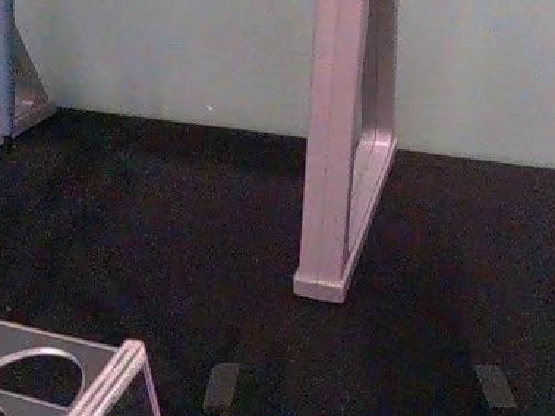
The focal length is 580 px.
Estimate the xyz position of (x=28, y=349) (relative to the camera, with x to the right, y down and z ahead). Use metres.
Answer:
(-0.068, 0.039, 0.166)

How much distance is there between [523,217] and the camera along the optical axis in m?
0.343

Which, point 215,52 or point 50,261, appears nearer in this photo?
point 50,261

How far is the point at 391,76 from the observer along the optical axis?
0.363 metres

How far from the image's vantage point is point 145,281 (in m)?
0.305

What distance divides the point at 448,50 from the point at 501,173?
0.092 meters

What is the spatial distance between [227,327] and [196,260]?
0.056 metres

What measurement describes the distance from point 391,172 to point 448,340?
15.8cm

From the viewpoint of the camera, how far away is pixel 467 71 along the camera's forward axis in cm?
38.1

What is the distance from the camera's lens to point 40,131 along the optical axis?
462 millimetres

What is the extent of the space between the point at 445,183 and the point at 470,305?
12.0 centimetres

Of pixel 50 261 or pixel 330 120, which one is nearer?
pixel 330 120

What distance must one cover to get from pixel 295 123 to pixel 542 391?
27.5 centimetres

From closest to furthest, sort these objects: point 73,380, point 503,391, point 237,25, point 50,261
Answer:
point 503,391 < point 73,380 < point 50,261 < point 237,25

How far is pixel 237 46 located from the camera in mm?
430

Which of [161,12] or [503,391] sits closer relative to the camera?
[503,391]

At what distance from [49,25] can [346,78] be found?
0.319m

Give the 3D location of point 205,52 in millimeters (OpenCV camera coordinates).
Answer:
(-53, -118, 440)

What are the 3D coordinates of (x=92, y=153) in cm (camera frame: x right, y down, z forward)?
(-13.2, -4.0, 42.8)

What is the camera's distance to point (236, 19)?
0.419 meters

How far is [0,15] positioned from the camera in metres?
0.278

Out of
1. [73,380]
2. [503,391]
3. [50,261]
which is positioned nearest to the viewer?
[503,391]

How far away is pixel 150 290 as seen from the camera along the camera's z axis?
11.79 inches
